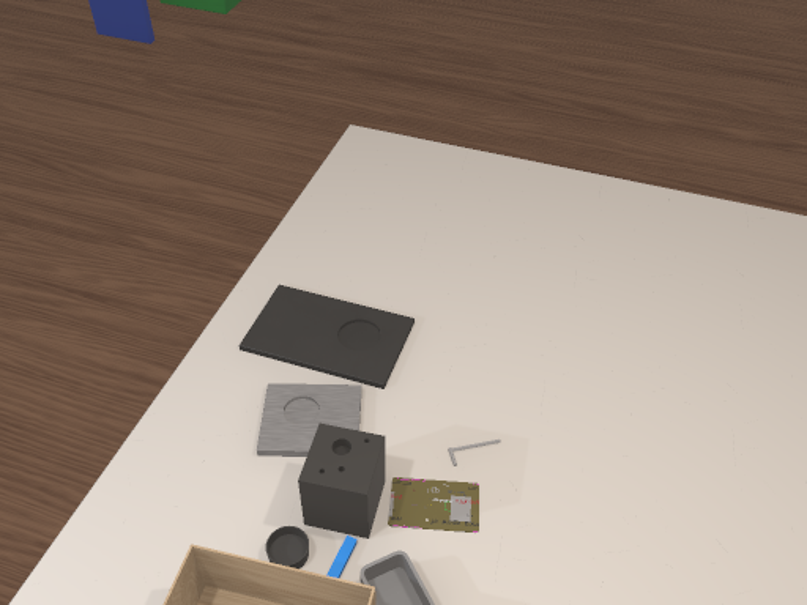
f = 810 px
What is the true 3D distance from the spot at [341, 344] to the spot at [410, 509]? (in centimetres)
About 22 cm
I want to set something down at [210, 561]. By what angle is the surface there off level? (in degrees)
About 90°
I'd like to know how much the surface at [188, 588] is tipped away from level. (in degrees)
About 90°
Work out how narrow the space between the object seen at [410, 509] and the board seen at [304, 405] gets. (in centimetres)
About 4 cm
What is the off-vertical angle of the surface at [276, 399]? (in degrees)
About 89°
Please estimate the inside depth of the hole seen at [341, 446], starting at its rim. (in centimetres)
About 1 cm
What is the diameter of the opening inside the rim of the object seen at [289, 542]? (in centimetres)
About 4 cm
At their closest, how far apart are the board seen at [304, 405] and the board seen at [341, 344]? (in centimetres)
About 1 cm
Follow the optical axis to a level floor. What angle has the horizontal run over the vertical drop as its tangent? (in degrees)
About 45°
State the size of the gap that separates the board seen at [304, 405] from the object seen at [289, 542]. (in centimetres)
About 9 cm
